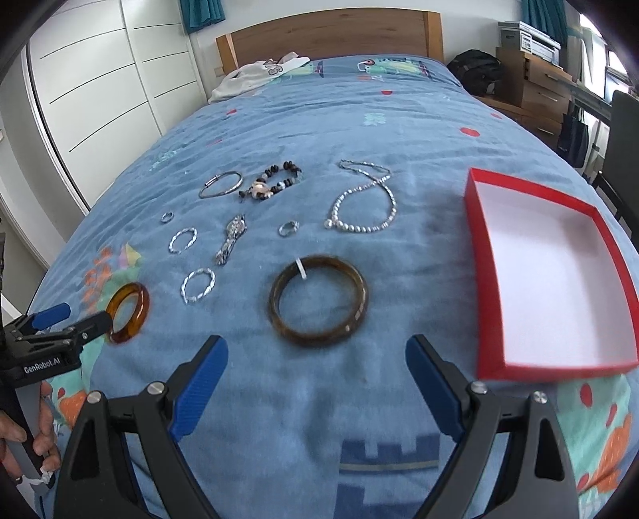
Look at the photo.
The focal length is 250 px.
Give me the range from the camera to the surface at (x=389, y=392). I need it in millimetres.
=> 131 mm
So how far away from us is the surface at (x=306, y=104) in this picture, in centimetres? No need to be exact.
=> 55 cm
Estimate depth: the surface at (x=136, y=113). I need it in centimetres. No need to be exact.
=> 89 cm
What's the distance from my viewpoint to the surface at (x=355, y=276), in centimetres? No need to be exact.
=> 18 cm
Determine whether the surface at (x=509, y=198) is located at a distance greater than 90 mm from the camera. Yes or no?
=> yes
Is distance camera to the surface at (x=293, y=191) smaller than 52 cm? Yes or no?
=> yes
